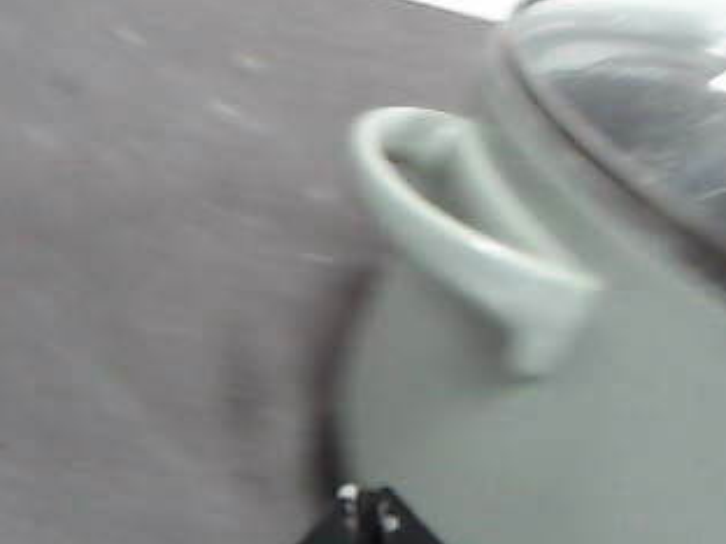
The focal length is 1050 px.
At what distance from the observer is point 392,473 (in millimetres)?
260

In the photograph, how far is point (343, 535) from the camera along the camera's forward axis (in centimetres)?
11.3

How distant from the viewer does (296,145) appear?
509 mm

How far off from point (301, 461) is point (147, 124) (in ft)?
0.711

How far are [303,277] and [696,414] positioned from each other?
9.18 inches

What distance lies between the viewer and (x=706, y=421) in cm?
19.1

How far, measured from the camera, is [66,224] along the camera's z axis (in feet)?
1.274

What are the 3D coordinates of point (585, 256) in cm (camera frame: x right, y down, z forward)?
(4.3, -0.3, 20.7)

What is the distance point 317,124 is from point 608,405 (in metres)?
0.358

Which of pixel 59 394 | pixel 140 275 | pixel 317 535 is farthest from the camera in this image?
pixel 140 275

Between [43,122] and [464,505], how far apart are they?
288mm

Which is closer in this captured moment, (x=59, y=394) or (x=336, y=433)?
(x=59, y=394)

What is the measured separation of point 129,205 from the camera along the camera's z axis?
41.4 cm

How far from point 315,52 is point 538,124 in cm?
41.1

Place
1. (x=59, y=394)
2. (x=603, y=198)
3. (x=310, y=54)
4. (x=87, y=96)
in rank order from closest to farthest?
(x=603, y=198) < (x=59, y=394) < (x=87, y=96) < (x=310, y=54)

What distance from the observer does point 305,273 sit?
412 millimetres

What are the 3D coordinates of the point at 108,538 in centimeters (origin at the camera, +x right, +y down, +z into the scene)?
(-6.6, 6.9, 27.1)

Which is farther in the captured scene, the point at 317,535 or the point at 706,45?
the point at 706,45

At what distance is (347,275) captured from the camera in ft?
1.380

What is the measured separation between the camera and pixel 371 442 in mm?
273

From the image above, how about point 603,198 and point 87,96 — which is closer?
point 603,198

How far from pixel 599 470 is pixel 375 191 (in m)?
0.071

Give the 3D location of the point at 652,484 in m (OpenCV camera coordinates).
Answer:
(0.055, 0.040, 0.199)
